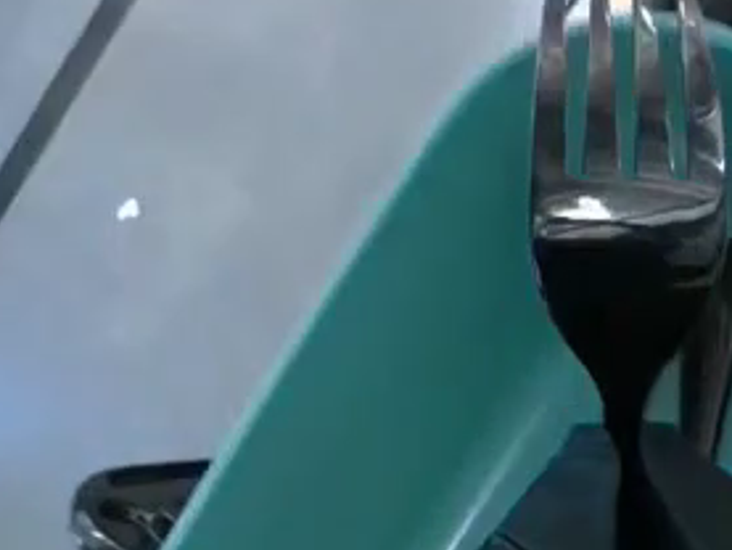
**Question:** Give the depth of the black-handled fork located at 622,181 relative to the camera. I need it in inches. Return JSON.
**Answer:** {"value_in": 3.7}

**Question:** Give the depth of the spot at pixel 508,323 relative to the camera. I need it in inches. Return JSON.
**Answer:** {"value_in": 8.0}

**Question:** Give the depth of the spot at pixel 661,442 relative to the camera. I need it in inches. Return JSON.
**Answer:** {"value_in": 3.6}

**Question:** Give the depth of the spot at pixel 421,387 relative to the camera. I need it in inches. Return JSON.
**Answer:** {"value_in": 7.6}

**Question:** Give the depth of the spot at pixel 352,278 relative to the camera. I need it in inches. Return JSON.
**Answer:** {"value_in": 6.4}

